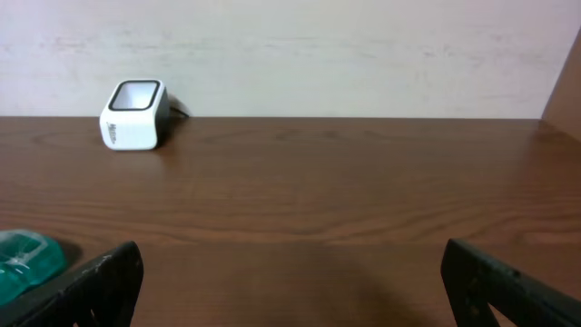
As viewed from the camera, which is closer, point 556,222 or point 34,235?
point 34,235

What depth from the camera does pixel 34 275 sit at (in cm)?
25.1

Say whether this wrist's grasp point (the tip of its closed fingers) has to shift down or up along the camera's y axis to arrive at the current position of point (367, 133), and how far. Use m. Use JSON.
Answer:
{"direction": "up", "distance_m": 0.087}

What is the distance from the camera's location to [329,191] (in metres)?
0.40

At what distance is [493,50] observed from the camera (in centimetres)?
54.9

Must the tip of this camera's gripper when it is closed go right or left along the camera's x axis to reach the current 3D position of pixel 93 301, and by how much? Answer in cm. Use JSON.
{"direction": "left", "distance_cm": 4.6}

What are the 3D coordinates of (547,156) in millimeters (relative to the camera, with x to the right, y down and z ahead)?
(433, -9, 486)

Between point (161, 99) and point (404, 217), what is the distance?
420 mm

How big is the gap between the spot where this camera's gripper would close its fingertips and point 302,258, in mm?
214

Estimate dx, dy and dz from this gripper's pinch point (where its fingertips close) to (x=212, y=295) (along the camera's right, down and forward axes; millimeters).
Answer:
(-67, 84, 167)

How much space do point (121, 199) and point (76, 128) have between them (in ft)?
0.92

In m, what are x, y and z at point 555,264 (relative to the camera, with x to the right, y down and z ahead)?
(0.270, 0.103, 0.295)

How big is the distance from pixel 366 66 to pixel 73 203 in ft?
1.70

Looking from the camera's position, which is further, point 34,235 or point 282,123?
point 282,123

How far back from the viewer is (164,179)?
0.41 meters

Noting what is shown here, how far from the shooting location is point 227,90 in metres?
0.58

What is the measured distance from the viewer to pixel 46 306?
61mm

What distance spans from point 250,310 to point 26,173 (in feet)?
1.31

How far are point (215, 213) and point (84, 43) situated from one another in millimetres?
435

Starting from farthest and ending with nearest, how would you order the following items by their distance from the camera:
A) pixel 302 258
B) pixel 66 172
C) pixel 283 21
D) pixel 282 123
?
pixel 282 123 → pixel 283 21 → pixel 66 172 → pixel 302 258

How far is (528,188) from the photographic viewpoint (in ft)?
1.34

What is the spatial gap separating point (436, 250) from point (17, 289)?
390mm

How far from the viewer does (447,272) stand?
0.09 m

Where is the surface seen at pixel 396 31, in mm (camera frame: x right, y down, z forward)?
(196, -237, 531)

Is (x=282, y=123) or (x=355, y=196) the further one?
(x=282, y=123)

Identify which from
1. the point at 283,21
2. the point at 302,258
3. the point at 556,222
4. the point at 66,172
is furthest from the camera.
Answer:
the point at 283,21

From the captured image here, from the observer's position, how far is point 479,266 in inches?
3.08
